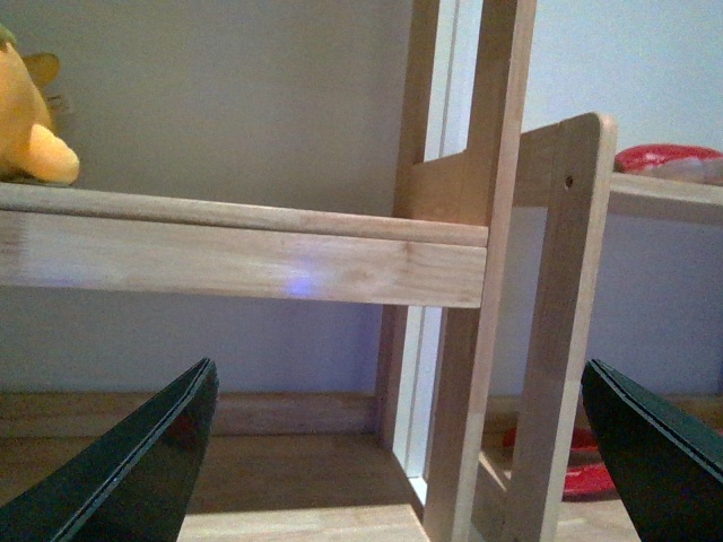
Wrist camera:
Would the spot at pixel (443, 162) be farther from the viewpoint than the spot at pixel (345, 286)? Yep
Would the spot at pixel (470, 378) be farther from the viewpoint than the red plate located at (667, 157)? Nope
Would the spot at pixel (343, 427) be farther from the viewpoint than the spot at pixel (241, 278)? Yep
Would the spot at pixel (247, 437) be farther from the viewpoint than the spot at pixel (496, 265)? Yep
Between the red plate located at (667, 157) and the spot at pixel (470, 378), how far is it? 331 millimeters
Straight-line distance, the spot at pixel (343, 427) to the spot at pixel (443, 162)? 438 millimeters
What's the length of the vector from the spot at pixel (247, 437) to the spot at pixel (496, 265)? 471 millimeters
